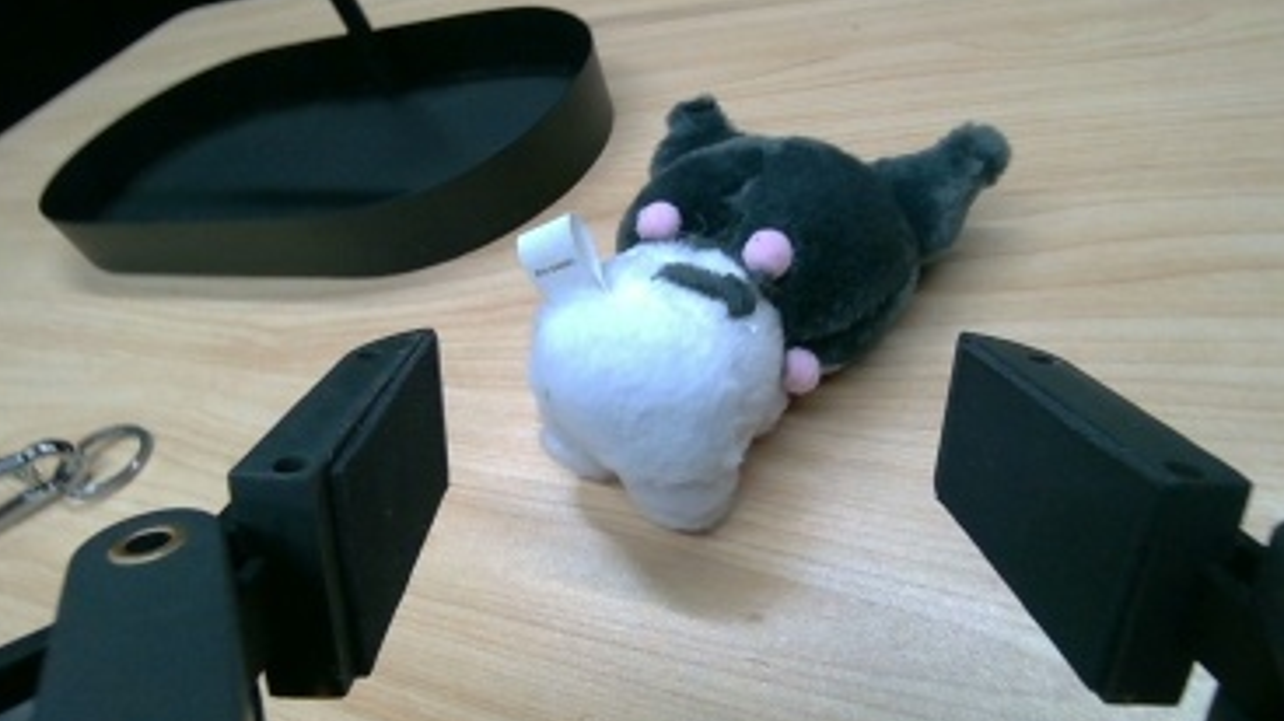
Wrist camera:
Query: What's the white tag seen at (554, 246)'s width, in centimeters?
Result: approx. 1.3 cm
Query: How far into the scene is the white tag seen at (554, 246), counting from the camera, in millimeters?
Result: approx. 144 mm
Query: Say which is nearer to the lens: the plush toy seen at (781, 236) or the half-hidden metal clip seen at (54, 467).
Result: the plush toy
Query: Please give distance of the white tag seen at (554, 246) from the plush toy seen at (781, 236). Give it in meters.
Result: approx. 0.047 m
